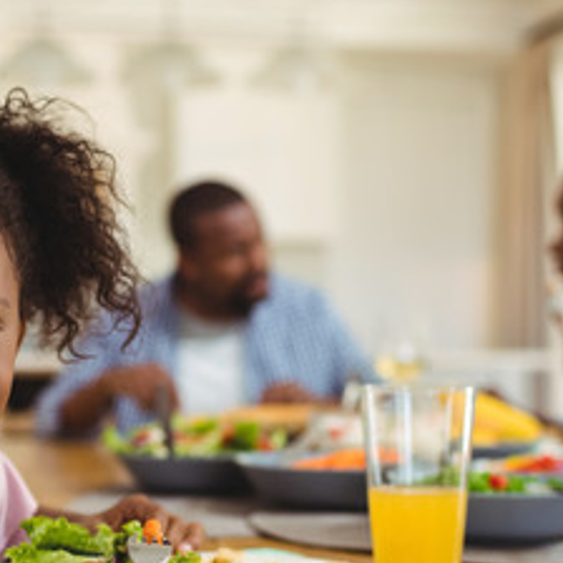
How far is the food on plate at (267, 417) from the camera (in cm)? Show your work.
Opposite edges: (221, 418), (312, 418)
Actual span ≈ 17.5 cm
Apparent span = 312 - 221 = 91 px
Focal length ≈ 1100 px
Distance from the camera = focal length · actual span / apparent span = 1100 · 17.5 / 91 = 211.5 cm
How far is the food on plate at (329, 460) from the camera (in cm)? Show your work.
Opposite edges: (292, 462), (366, 462)
Actual span ≈ 9.8 cm
Apparent span = 366 - 292 = 74 px
Distance from the camera = focal length · actual span / apparent span = 1100 · 9.8 / 74 = 145.7 cm
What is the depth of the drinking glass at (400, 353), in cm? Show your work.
Opposite edges: (408, 318), (408, 381)
Actual span ≈ 16.7 cm
Apparent span = 381 - 318 = 63 px
Distance from the camera = focal length · actual span / apparent span = 1100 · 16.7 / 63 = 291.6 cm
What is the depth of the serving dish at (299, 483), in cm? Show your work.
Opposite edges: (245, 477), (367, 486)
Actual span ≈ 16.2 cm
Apparent span = √((367 - 245)² + (486 - 477)²) = 122 px
Distance from the camera = focal length · actual span / apparent span = 1100 · 16.2 / 122 = 146.1 cm
